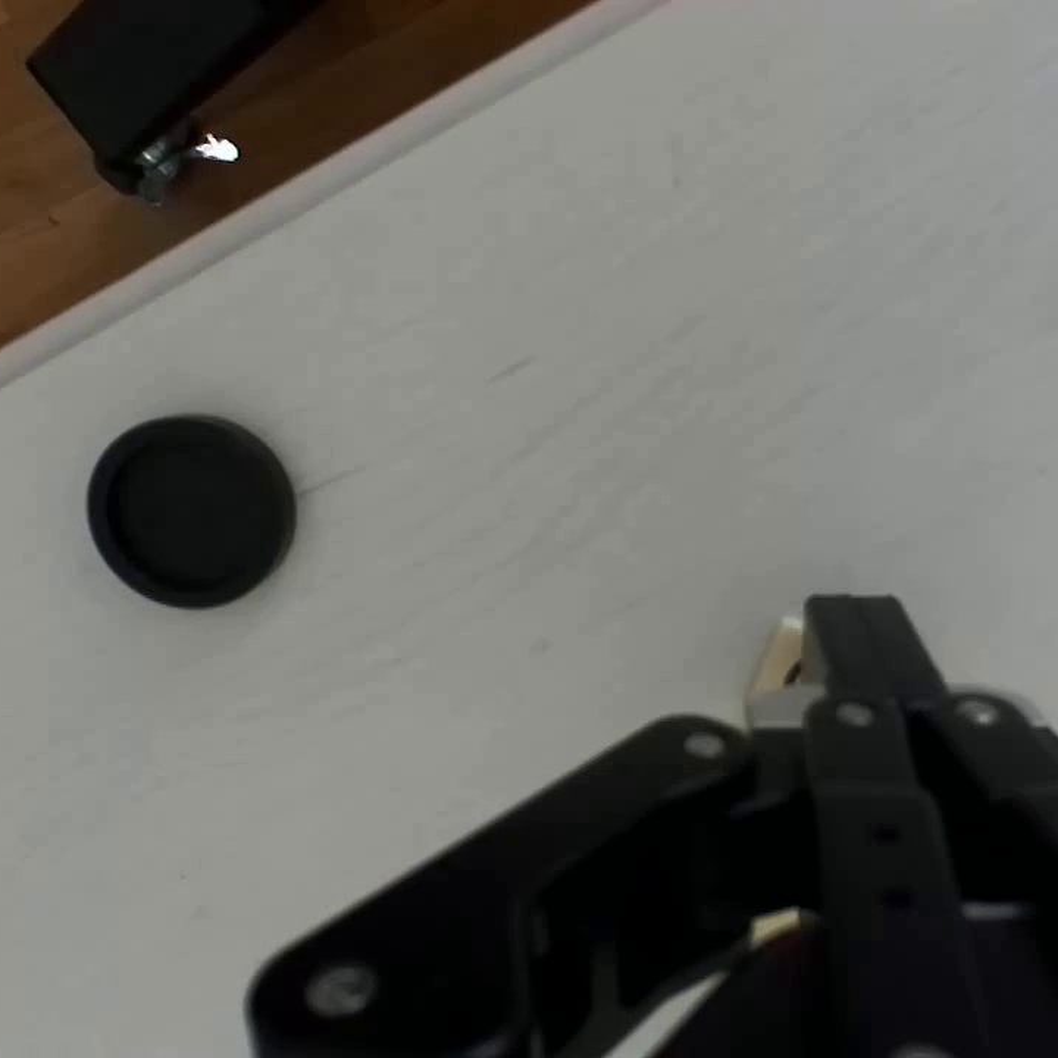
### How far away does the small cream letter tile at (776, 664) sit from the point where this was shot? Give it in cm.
The small cream letter tile at (776, 664) sits about 18.2 centimetres away.

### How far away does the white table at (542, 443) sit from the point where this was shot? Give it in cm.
The white table at (542, 443) sits about 17.3 centimetres away.

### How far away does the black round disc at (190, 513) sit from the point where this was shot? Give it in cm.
The black round disc at (190, 513) sits about 17.3 centimetres away.

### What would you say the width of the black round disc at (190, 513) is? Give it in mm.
About 33 millimetres.

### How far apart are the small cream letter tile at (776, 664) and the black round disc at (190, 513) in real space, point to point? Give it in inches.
I'd say 3.9 inches.

